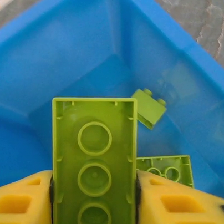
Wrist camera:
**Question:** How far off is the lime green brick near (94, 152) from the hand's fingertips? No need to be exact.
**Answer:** 2 cm

